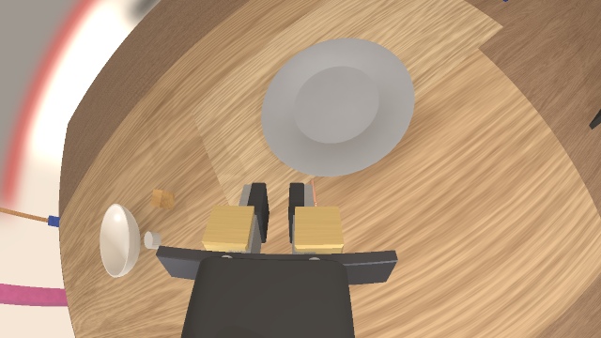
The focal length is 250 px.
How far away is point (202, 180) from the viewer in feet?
1.130

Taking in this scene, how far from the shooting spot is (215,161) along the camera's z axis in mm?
343

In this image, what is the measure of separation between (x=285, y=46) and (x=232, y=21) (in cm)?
18.0

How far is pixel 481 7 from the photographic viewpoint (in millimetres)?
1066

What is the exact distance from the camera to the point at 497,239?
0.184 meters

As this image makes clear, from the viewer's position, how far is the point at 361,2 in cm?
32.1

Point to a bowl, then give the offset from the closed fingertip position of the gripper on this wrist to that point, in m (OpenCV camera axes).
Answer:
(118,240), offset (-0.350, 0.127, 0.257)

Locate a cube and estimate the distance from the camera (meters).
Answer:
(162, 199), 0.339 meters

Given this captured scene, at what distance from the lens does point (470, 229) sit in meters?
0.199

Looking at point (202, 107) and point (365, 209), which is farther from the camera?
point (202, 107)

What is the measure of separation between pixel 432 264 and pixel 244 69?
1.211 feet

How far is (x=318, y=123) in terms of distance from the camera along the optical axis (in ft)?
0.947

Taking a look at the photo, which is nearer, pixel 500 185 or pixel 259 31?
pixel 500 185

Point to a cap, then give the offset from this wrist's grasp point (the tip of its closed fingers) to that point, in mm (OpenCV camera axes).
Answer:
[152, 239], offset (-222, 96, 201)

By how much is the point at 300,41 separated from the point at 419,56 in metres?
0.173

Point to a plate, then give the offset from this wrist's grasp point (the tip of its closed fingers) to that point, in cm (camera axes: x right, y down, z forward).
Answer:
(337,107), offset (5.5, -8.8, 14.9)

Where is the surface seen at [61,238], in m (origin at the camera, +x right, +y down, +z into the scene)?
(-0.880, 0.254, 0.597)

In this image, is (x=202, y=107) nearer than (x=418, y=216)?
No

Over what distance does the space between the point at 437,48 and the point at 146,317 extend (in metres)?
0.614

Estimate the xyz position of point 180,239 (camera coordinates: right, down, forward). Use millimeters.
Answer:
(-179, 106, 335)

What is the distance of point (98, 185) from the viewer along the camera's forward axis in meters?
0.505
